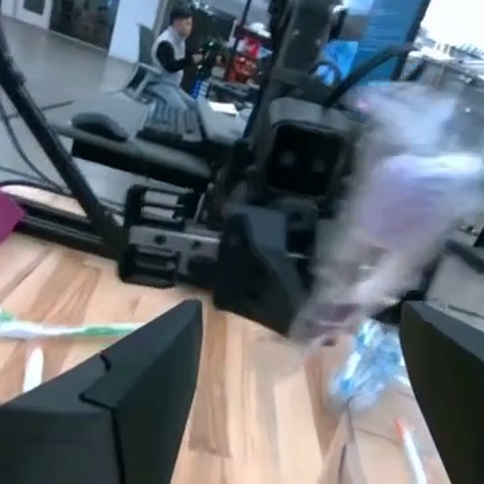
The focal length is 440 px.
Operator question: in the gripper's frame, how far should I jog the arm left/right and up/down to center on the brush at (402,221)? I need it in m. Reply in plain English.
Move the gripper 0.024 m to the right and 0.023 m up.
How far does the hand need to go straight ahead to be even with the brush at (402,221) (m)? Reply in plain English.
Roughly 0.007 m ahead of the tips.
